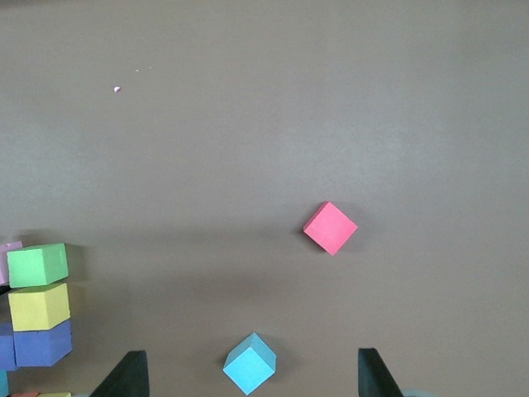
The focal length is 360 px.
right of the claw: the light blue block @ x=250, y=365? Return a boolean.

False

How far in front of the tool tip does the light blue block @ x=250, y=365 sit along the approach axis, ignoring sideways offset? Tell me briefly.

Looks like 0.381 meters.

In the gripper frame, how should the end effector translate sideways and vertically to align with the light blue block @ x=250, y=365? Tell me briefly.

It's 0.029 meters to the left and 0.210 meters down.

